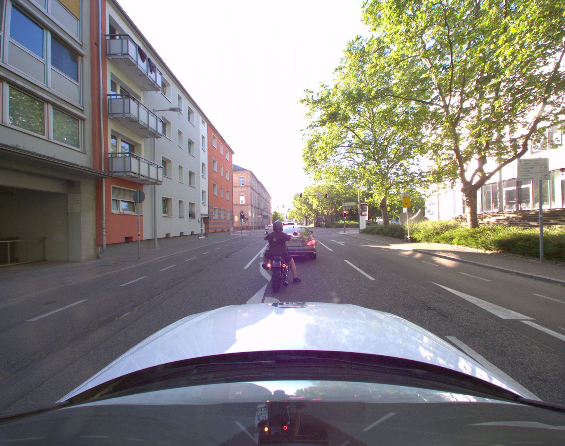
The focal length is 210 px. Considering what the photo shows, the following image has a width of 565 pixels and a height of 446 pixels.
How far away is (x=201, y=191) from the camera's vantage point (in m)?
20.7

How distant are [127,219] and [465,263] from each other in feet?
50.6

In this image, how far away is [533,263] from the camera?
6951 mm

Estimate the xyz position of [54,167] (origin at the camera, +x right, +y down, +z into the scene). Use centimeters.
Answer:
(-808, -187, 735)

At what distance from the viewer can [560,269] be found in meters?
6.13

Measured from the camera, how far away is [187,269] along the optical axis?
7.49 m

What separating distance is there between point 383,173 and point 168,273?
16839 mm

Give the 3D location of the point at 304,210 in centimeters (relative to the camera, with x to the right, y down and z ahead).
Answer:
(634, -410, 7541)

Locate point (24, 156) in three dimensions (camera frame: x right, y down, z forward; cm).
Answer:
(-775, -190, 624)

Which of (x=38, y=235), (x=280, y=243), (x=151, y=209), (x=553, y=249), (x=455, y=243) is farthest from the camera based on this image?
(x=151, y=209)

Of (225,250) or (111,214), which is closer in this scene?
(111,214)

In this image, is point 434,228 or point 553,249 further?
point 434,228

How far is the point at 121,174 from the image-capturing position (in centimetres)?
999

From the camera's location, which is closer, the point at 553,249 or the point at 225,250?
the point at 553,249

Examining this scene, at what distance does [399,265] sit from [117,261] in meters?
11.3

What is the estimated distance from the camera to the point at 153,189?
13280 millimetres

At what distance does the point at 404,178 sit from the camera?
2322 centimetres

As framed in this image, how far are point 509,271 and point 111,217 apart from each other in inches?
620

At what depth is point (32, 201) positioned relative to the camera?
9.08 m

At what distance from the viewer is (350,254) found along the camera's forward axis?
1020 centimetres

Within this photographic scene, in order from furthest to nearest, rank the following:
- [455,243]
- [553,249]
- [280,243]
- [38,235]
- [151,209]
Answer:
[151,209]
[455,243]
[38,235]
[553,249]
[280,243]

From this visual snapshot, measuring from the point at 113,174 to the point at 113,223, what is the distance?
2.34 meters

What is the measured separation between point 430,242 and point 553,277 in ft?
25.9
